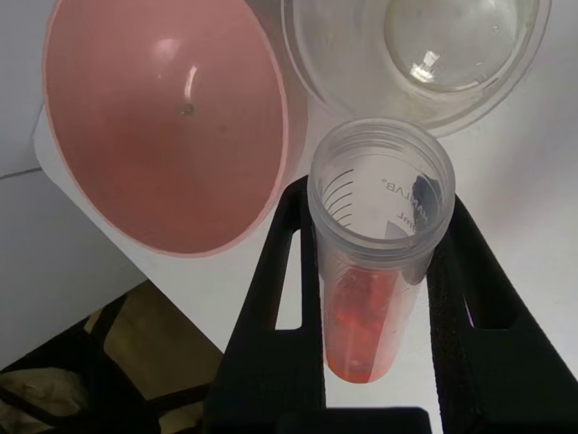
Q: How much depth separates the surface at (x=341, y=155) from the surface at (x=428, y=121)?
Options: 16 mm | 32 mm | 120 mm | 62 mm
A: 120 mm
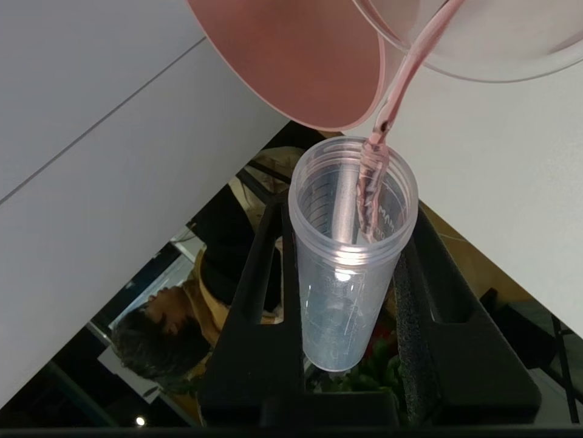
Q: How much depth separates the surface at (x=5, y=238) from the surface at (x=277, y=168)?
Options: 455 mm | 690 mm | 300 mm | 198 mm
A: 690 mm
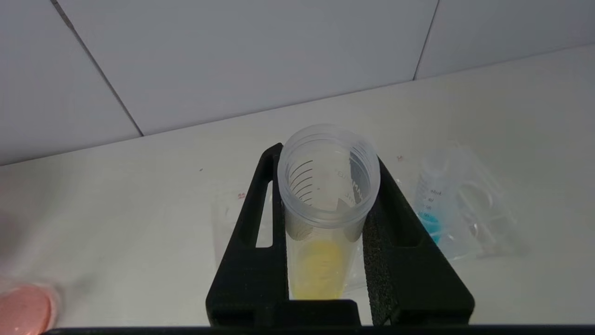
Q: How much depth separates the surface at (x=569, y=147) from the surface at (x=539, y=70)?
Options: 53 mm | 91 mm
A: 91 mm
